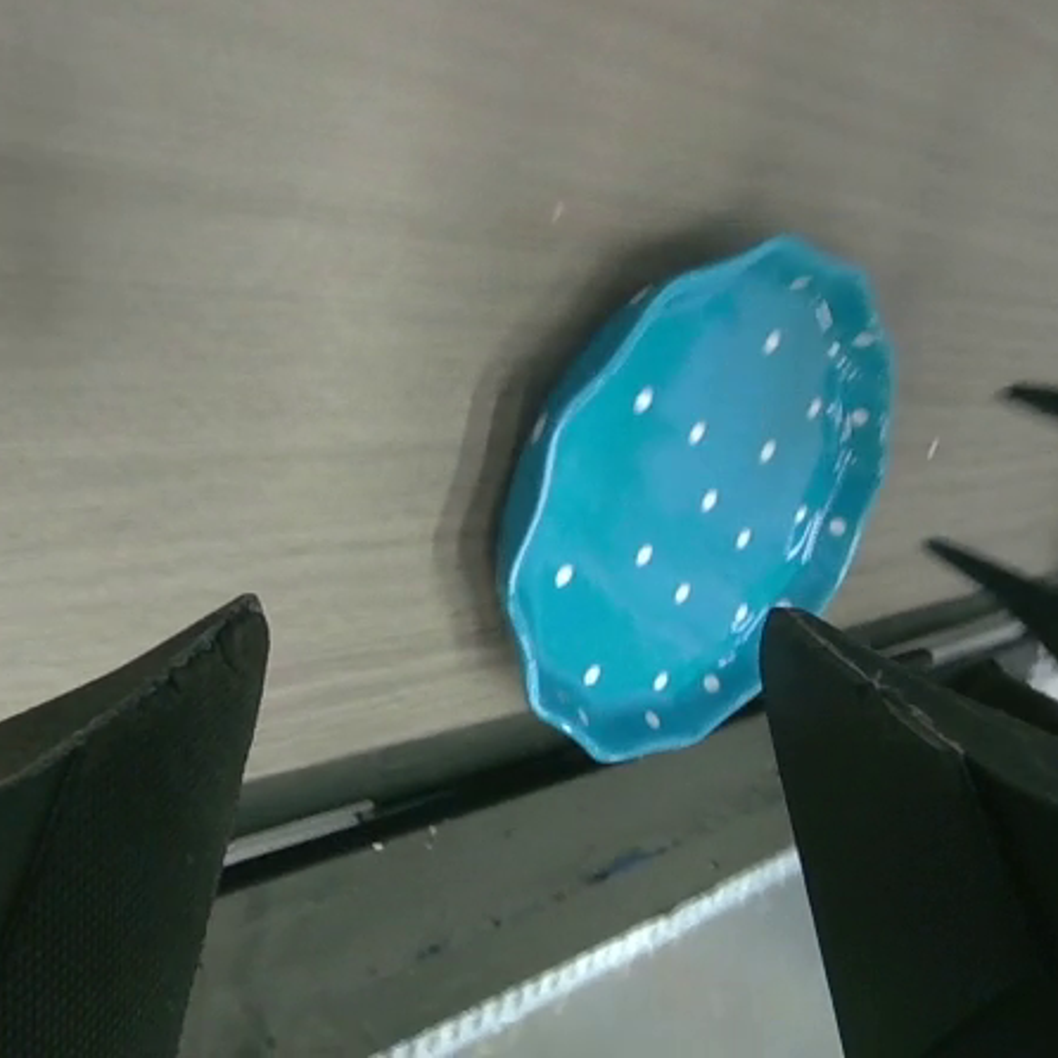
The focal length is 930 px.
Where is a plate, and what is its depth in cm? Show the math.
Location: (693, 489)
Endpoints: (544, 717), (846, 263)
Size in the image = sqrt((846 - 544)^2 + (717 - 263)^2) = 545 px
True size: about 19.0 cm
Distance from the camera = focal length * true size / size in the image = 930 * 19.0 / 545 = 32.4 cm
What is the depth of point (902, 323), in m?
0.41
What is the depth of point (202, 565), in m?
0.24
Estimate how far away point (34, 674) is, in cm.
22.4
